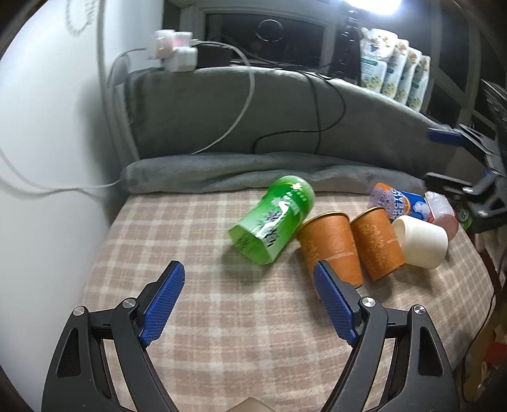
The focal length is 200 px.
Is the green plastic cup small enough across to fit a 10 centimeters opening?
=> Yes.
